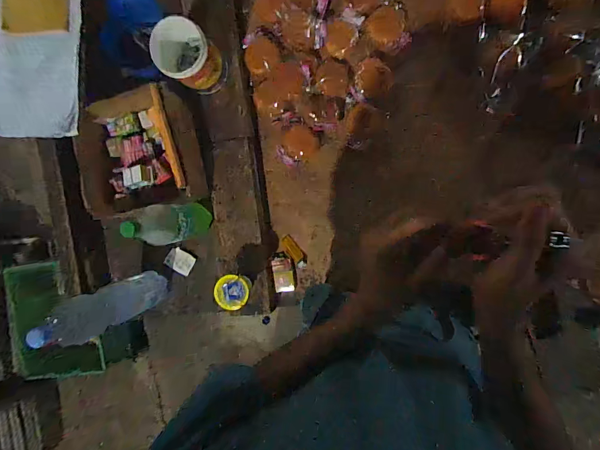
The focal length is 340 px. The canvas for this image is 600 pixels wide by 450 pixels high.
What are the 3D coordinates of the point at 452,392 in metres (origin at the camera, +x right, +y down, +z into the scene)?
(0.172, 0.188, 0.376)

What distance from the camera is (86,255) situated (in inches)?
33.16

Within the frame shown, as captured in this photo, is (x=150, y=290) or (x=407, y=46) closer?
(x=407, y=46)

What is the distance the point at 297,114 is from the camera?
795 mm

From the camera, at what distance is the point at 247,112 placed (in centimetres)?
80.7

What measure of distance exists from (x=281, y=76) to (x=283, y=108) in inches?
2.86

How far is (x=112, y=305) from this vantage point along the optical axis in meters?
0.772

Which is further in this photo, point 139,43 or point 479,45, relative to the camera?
point 139,43

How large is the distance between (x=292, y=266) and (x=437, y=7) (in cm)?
66.6

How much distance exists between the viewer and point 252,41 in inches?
31.38

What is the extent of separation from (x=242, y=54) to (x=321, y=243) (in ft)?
1.576

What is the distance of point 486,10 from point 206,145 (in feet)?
2.229

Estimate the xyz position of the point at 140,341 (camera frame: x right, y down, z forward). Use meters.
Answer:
(-0.383, 0.283, 0.854)

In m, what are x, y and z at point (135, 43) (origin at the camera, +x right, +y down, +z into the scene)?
(-0.384, -0.425, 0.827)

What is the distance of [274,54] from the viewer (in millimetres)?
789

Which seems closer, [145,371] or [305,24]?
[305,24]

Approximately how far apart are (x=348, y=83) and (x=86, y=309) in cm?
72.5

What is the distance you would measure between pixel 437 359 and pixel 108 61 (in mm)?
872

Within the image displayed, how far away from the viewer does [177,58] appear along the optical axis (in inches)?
29.35

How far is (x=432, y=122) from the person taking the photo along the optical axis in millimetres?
790

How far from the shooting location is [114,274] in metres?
0.942
